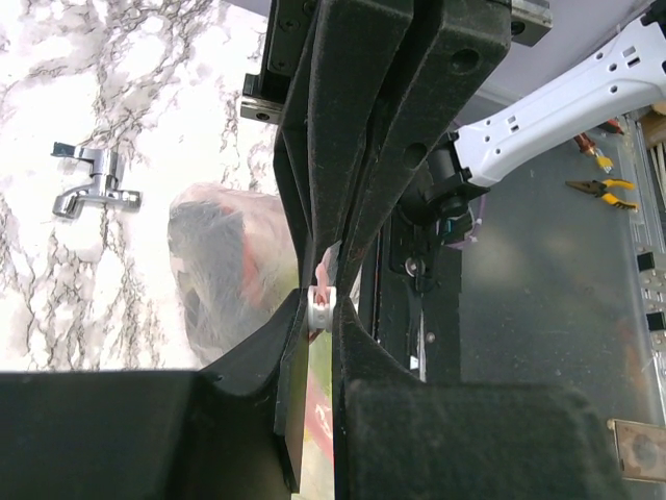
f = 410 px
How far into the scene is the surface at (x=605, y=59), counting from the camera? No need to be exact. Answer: 356 mm
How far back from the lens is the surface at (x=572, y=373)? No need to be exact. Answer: 610 mm
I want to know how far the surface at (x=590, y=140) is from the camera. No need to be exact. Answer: 762 mm
